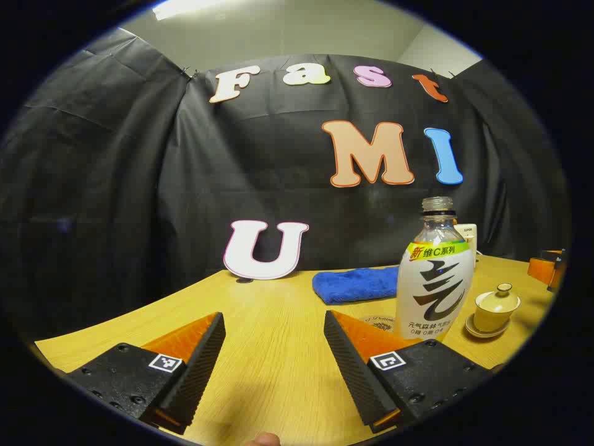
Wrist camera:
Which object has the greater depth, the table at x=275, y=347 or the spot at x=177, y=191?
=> the spot at x=177, y=191
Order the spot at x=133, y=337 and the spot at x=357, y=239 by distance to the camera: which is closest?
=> the spot at x=133, y=337
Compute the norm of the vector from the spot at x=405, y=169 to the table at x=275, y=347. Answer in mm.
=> approx. 824 mm
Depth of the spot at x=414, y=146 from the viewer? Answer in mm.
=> approx. 703 mm
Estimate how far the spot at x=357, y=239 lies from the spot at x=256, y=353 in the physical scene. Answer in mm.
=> approx. 614 mm
